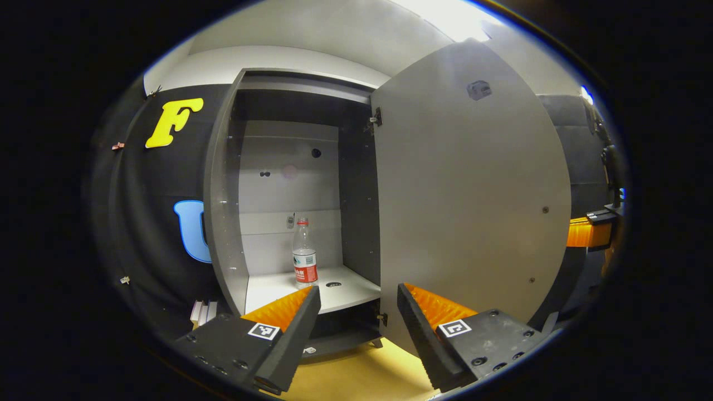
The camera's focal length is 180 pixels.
- Compute the depth of the point at (272,175) in camera coordinates.
(A) 95.7 cm
(B) 168.0 cm
(C) 294.8 cm
(D) 54.6 cm
- (D) 54.6 cm
- Please tell me the depth of the point at (341,130) as seen from the camera.
(A) 29.8 cm
(B) 62.0 cm
- (B) 62.0 cm
- So how far away from us is the point at (323,228) in this picture?
(A) 605.1 cm
(B) 61.6 cm
(C) 132.0 cm
(D) 282.6 cm
- (B) 61.6 cm
- farther from camera: the point at (413,157) or the point at (299,270)?
(A) the point at (413,157)
(B) the point at (299,270)
- (B) the point at (299,270)
- In this picture, how far from the camera is the point at (371,98)?
(A) 40.8 cm
(B) 83.4 cm
- (A) 40.8 cm
